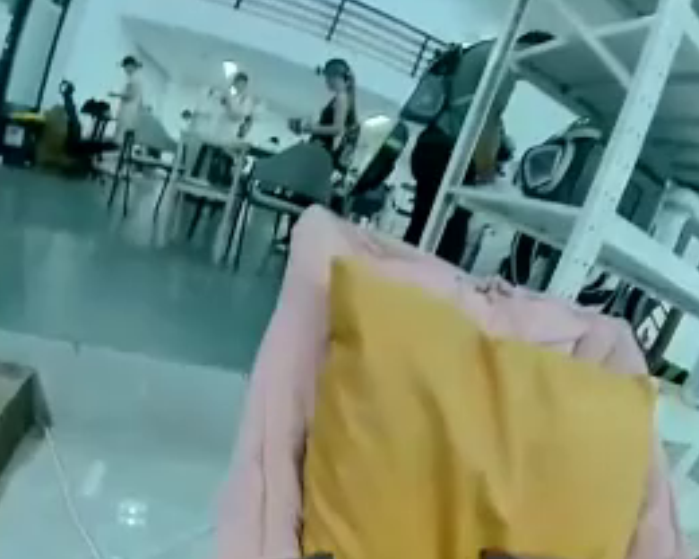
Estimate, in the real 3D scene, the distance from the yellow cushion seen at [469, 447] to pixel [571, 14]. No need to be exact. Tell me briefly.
The yellow cushion seen at [469, 447] and pixel [571, 14] sit about 102 centimetres from each other.
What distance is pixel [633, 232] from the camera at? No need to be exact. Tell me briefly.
Pixel [633, 232] is at a depth of 64 centimetres.
